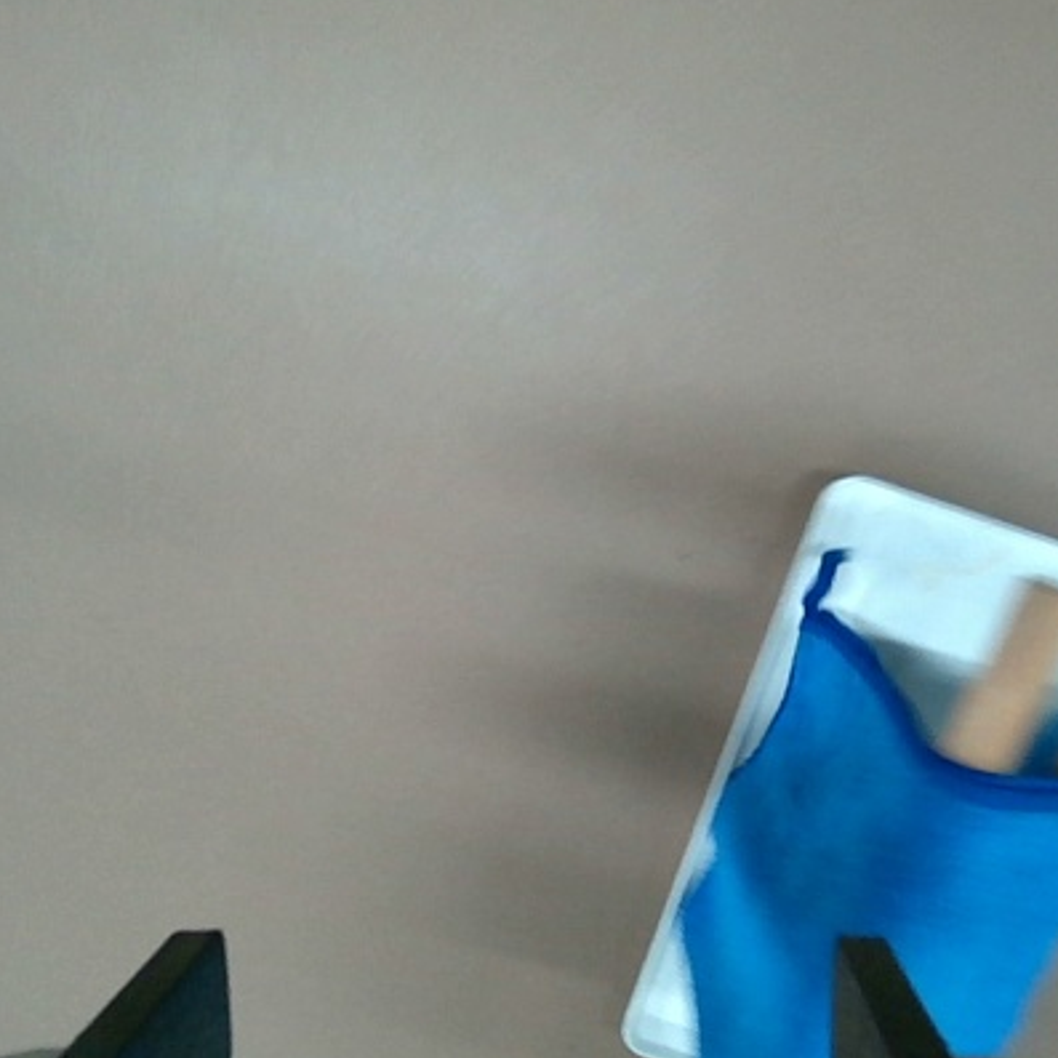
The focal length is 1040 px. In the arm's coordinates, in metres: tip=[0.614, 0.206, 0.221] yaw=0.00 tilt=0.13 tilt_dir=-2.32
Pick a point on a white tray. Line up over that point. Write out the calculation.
White tray: at (931, 531)
Where the gripper would land: (620, 665)
Error right in the image: about 0.111 m
Error up in the image: about 0.050 m
Image right, in the arm's axes = (cos(yaw), sin(yaw)) = (cos(0.00), sin(0.00)) = (1.000, 0.000)
Image up, in the arm's axes = (-sin(yaw), cos(yaw)) = (0.000, 1.000)
Move = error right * image right + error up * image up = 0.111 * (1.000, 0.000) + 0.050 * (0.000, 1.000) = (0.111, 0.050) m
Goal = tip + move = (0.614, 0.206) + (0.111, 0.050) = (0.725, 0.256) m
Distance to move = sqrt(0.111^2 + 0.050^2) = 0.122 m
Lined up before moving (within 0.02 m)? 0.122 >= 0.02, so no
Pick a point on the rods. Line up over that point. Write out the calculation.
Rods: at (1014, 680)
Where the gripper would land: (620, 665)
Error right in the image: about 0.100 m
Error up in the image: about 0.030 m
Image right, in the arm's axes = (cos(yaw), sin(yaw)) = (cos(0.00), sin(0.00)) = (1.000, 0.000)
Image up, in the arm's axes = (-sin(yaw), cos(yaw)) = (0.000, 1.000)
Move = error right * image right + error up * image up = 0.100 * (1.000, 0.000) + 0.030 * (0.000, 1.000) = (0.100, 0.030) m
Goal = tip + move = (0.614, 0.206) + (0.100, 0.030) = (0.714, 0.236) m
Distance to move = sqrt(0.100^2 + 0.030^2) = 0.104 m
Lined up before moving (within 0.02 m)? 0.104 >= 0.02, so no
